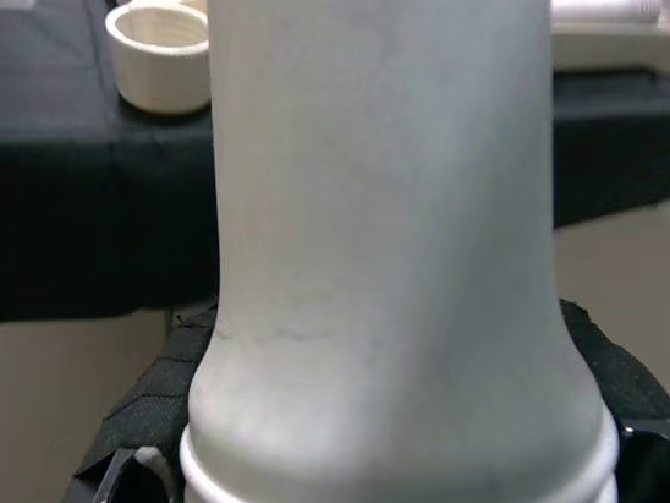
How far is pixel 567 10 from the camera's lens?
1.027 feet

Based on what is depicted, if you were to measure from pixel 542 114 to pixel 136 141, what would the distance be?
0.664 feet

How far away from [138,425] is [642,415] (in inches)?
2.50

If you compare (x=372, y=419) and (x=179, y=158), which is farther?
(x=179, y=158)

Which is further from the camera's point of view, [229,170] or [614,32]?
[614,32]

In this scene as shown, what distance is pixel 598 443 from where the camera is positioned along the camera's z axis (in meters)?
0.062

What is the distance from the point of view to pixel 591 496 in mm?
59

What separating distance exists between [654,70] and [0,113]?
0.429m

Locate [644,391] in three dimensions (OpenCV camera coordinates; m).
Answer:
(0.040, 0.018, 0.064)

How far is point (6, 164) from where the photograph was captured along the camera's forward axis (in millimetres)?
207

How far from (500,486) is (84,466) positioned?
48 mm

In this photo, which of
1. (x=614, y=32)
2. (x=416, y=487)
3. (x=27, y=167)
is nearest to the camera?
(x=416, y=487)

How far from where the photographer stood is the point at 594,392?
2.57 inches

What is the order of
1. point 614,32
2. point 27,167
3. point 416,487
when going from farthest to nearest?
point 614,32, point 27,167, point 416,487

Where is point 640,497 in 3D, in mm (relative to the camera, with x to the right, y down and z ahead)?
(38, 30, 61)

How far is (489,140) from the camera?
0.060 meters

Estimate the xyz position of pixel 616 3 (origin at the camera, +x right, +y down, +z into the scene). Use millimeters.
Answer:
(191, -168, 336)

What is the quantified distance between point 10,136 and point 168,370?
0.196 meters

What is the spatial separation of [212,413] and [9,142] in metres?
0.207

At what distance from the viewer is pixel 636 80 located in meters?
0.359

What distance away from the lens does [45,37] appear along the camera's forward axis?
0.895 feet

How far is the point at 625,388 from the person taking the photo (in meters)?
0.065

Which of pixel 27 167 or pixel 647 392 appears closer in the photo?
pixel 647 392
